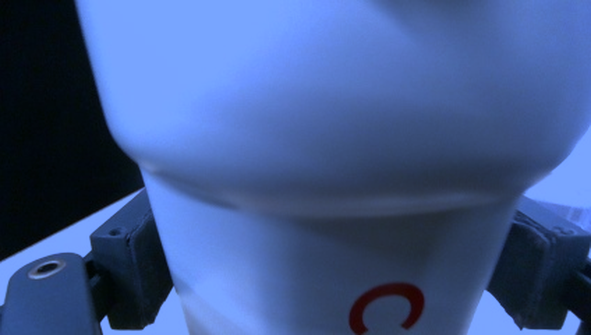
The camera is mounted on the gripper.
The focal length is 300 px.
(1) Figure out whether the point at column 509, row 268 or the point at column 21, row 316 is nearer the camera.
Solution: the point at column 21, row 316
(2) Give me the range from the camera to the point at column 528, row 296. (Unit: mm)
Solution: approx. 70 mm
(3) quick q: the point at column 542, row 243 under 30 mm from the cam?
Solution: no
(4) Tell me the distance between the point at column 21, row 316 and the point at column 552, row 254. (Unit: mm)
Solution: approx. 104 mm
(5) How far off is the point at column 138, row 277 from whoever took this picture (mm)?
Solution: approx. 69 mm
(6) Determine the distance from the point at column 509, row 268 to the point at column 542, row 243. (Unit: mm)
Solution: approx. 11 mm
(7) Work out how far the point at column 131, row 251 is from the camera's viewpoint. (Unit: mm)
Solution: approx. 67 mm
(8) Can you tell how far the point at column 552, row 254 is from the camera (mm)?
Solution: approx. 66 mm
